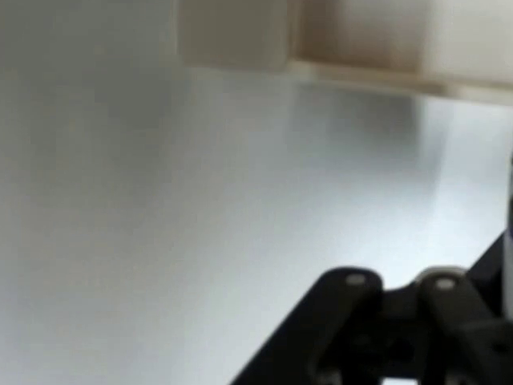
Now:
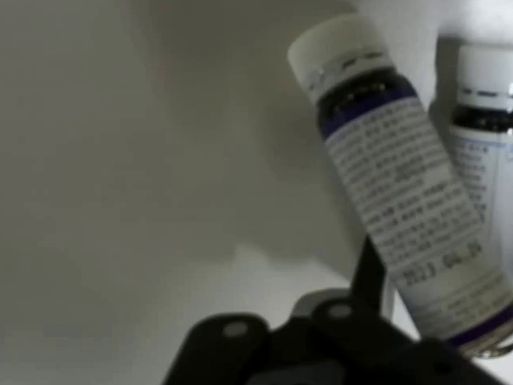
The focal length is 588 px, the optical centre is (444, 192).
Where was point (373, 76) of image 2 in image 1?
moved
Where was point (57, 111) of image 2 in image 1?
[113, 218]
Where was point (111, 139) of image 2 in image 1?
[142, 237]
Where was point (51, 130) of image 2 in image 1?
[107, 229]
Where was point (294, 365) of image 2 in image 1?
on the gripper
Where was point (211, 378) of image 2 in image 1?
on the gripper
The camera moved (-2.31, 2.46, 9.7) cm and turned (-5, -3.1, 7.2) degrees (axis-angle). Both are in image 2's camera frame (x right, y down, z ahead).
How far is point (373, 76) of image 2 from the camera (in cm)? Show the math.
In image 1: it moved, so can't triangulate
Depth by eye ≈ 12.9 cm
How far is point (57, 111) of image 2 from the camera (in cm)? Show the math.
In image 1: (113, 218)
Lens distortion: small
Without the rotation = (113, 218) rotated by (5, 3.1, -7.2) degrees = (157, 205)
Disparity in x = 157 - 57 = 100 px
Pixels from centre = 157 - 444 = -287 px
Depth = (focal length · move right - pixels from centre · move ahead) / disparity = (588 · (-2.31) - (-287) · 9.7) / 100 = (-1358.28 - (-2783.9)) / 100 = 1425.62 / 100 = 14.3 cm
